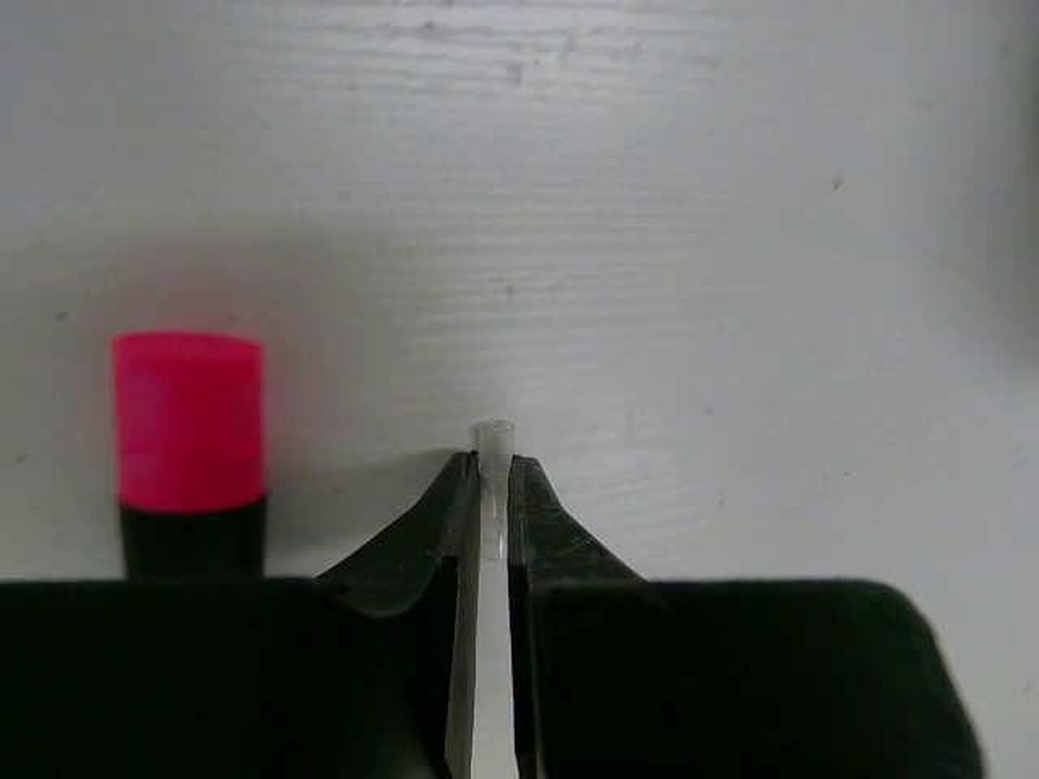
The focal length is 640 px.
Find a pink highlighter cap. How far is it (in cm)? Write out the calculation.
Pixel: (189, 388)
Edges: (187, 333), (192, 512)
Size in pixels = √((192 - 187)² + (512 - 333)²) = 179 px
True size ≈ 3.4 cm
Depth = focal length × true size / size in pixels = 640 × 3.4 / 179 = 12.2 cm
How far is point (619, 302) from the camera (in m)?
0.150
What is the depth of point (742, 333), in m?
0.162
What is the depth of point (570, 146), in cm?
13.5
